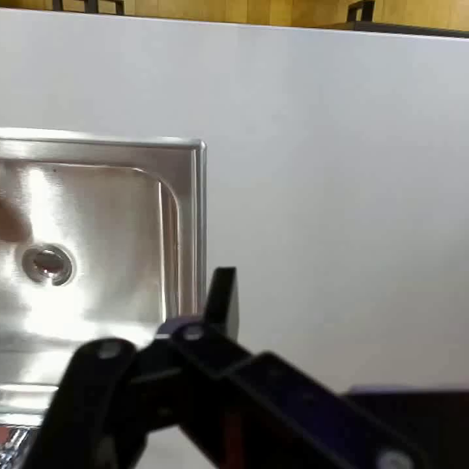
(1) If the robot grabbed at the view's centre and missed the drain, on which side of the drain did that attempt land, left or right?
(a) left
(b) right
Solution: (b) right
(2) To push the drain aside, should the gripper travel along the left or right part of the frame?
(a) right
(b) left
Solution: (b) left
